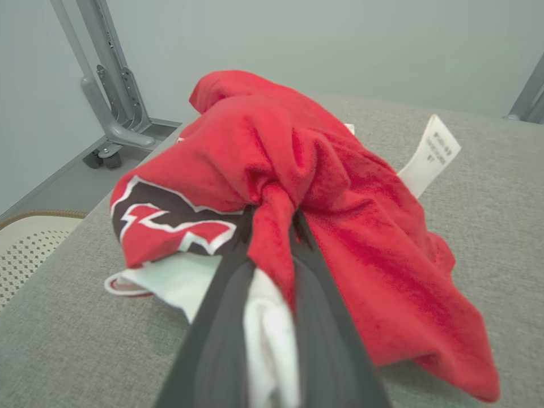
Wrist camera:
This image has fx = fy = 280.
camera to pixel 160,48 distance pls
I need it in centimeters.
Close to 71.3 centimeters.
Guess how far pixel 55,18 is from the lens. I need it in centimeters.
Its depth is about 58.8 centimeters.
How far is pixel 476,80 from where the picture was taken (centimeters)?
Pixel 476,80 sits about 55.3 centimeters away.
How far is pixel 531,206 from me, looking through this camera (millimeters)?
Depth: 214 millimeters.
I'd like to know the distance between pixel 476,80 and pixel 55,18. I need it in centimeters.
Estimated: 93.4 centimeters.
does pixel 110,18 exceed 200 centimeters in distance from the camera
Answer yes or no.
No.
